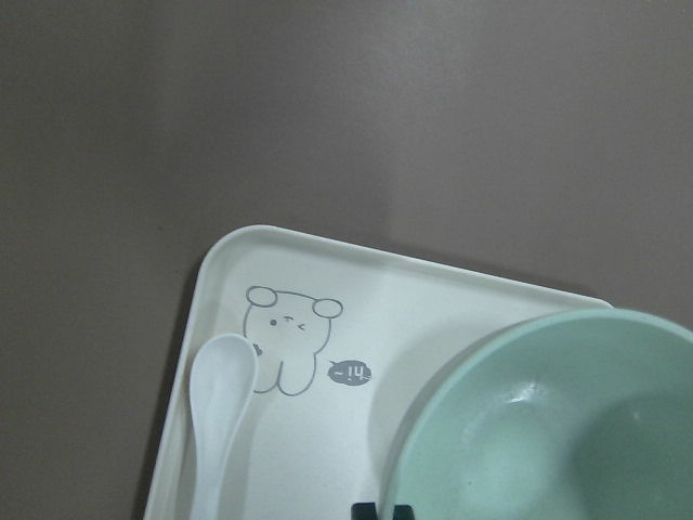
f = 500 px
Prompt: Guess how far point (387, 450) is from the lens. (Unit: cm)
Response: 33.0 cm

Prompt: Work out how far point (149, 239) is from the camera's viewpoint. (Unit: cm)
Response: 27.8 cm

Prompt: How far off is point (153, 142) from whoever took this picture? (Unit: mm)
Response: 276 mm

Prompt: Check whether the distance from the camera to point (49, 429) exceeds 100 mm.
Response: yes

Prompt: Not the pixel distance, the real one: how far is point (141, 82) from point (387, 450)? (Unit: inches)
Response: 10.5 in

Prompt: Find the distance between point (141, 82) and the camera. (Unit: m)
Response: 0.272 m

